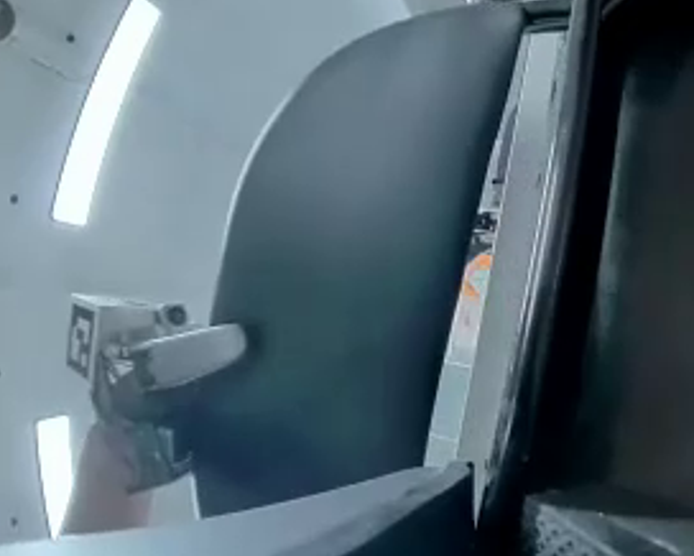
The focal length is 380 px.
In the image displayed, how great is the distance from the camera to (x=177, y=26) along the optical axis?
286.4 centimetres

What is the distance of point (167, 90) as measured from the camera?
3049 millimetres

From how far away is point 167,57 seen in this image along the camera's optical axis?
9.589 feet

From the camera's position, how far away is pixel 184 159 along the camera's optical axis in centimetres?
342.3

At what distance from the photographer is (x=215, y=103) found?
348.9 cm

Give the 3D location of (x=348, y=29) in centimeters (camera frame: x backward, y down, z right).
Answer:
(-346.0, -239.2, -11.5)

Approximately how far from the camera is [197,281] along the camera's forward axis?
3.849m

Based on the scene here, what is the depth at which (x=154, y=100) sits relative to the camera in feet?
9.795

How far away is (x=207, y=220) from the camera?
150.86 inches

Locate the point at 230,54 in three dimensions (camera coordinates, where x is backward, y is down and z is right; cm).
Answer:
(-340.5, -200.2, -116.1)

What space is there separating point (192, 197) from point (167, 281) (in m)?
0.770

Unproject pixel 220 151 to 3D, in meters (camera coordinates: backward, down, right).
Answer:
(-3.743, -1.180, -1.240)

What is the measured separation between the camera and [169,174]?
3.330 metres
